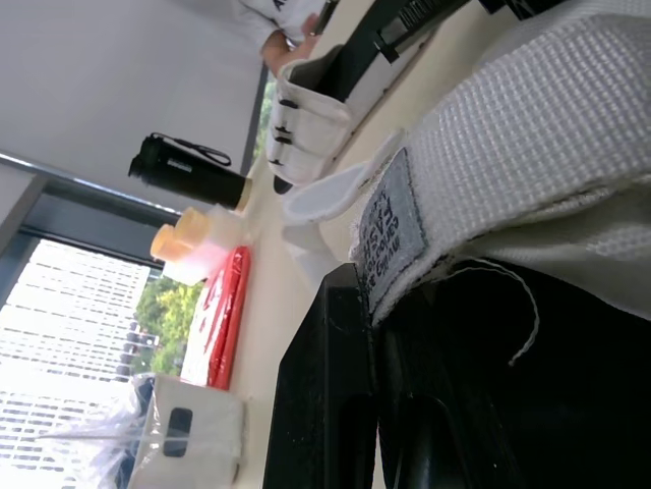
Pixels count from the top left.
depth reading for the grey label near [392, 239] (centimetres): 6.9
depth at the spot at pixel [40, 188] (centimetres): 107.4
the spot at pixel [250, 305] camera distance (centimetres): 42.4
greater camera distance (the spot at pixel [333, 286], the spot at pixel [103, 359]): spot at pixel [103, 359]
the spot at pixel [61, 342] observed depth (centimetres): 102.9
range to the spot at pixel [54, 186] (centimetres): 109.8
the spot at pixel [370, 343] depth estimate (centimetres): 6.2
